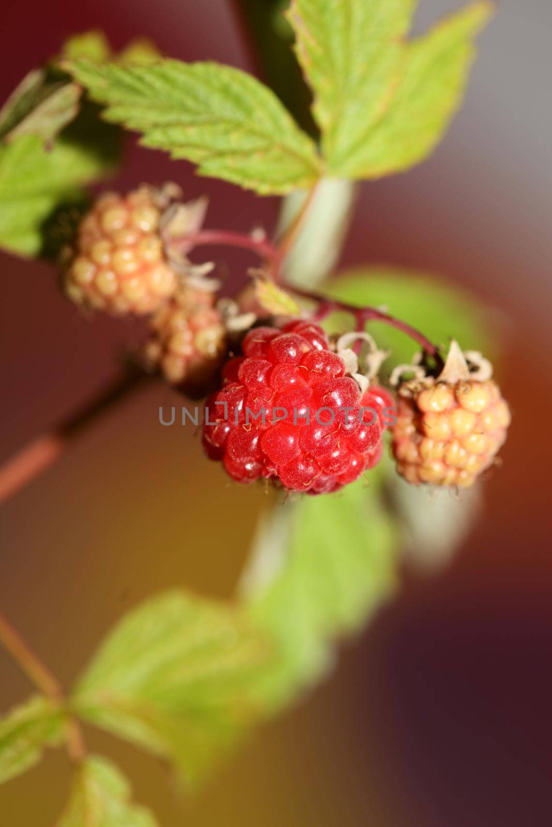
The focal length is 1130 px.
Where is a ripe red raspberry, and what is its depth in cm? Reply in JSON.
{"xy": [293, 413], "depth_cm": 10.0}
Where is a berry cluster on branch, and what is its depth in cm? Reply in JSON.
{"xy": [280, 361], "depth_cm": 10.0}
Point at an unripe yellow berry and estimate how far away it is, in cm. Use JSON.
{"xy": [121, 256], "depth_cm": 11.5}
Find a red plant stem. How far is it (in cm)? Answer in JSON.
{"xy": [314, 297], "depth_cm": 12.1}
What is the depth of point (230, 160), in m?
0.116
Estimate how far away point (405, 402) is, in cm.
10.9
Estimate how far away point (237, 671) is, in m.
0.159
